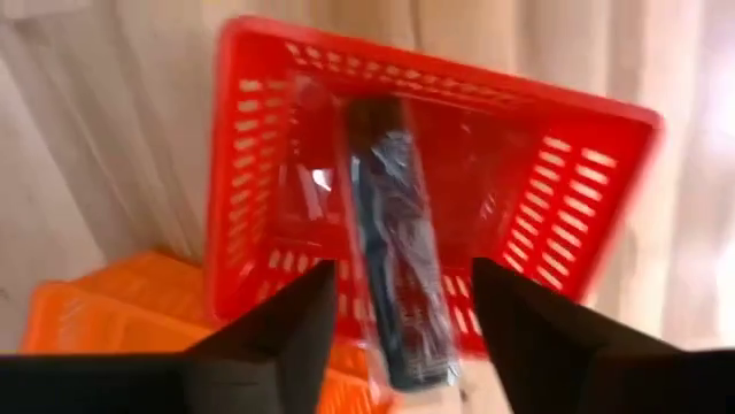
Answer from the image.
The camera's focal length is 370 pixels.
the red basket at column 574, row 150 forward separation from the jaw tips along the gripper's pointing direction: 6.4 cm
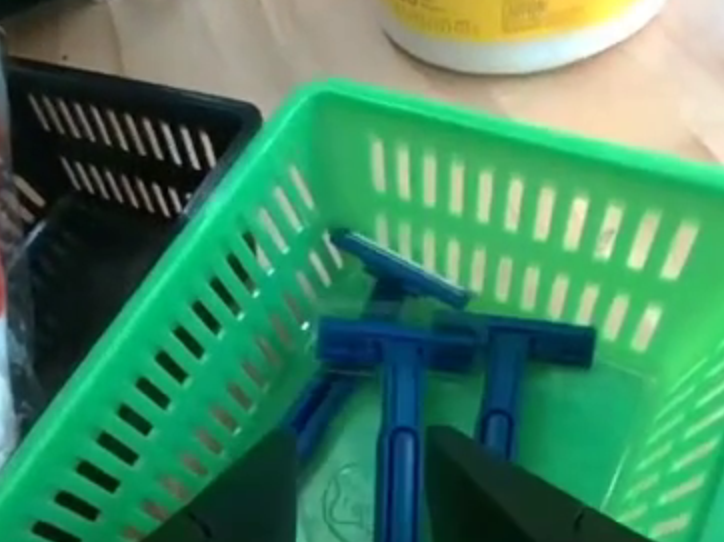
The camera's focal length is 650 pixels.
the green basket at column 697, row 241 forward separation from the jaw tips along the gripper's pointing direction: 3.2 cm
